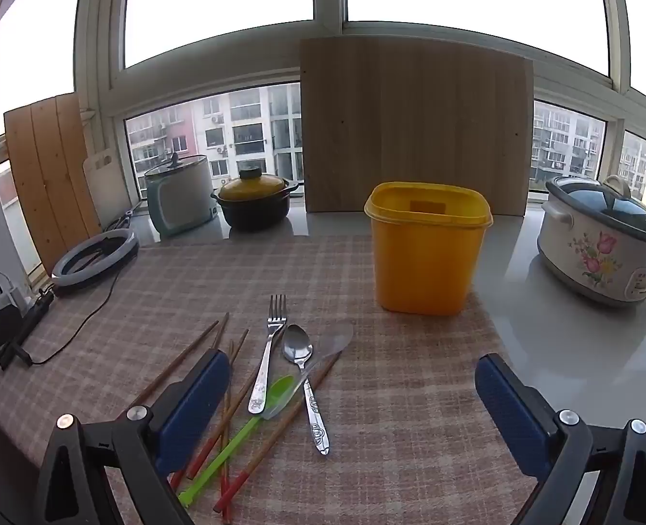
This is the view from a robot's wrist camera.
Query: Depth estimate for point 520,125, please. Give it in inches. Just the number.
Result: 21.1
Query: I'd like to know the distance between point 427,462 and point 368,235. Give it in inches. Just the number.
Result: 16.9
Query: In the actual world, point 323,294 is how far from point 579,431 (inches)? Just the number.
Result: 15.0
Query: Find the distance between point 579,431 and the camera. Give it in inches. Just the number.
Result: 1.9
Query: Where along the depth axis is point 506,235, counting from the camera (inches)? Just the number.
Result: 21.6
